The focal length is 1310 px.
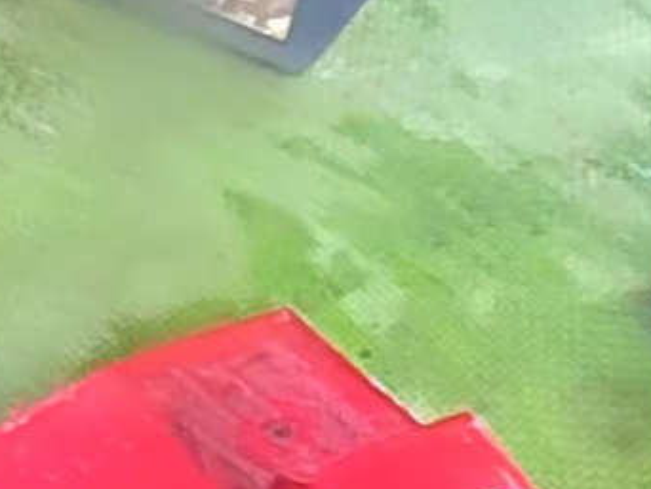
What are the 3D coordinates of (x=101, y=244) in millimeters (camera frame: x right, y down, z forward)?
(-89, 0, 519)

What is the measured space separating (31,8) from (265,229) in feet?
0.55

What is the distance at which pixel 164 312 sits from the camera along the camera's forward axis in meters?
0.50

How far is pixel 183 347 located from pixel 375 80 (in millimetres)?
173

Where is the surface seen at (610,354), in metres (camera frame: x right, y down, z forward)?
(0.107, 0.042, 0.504)

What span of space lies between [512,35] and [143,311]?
0.23 meters

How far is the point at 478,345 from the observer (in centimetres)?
50.0

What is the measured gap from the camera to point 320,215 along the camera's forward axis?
0.53 m

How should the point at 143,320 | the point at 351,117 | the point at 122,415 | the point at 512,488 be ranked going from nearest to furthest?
1. the point at 512,488
2. the point at 122,415
3. the point at 143,320
4. the point at 351,117

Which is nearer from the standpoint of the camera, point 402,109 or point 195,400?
point 195,400

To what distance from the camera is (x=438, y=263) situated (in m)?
0.52

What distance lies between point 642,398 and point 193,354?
166 mm

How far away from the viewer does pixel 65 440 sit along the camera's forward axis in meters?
0.43

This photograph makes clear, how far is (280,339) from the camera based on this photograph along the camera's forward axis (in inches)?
18.73

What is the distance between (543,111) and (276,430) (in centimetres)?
21.5

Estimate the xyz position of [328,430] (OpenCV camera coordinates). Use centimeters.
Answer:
(0.1, 6.4, 44.9)

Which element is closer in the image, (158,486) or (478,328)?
(158,486)

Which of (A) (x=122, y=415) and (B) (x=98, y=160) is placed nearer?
(A) (x=122, y=415)

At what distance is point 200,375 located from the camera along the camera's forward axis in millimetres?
460

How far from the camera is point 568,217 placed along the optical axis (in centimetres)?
54.7

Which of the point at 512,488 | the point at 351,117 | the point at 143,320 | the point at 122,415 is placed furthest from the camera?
the point at 351,117

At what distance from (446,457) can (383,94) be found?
0.762ft

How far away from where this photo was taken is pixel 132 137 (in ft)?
1.82
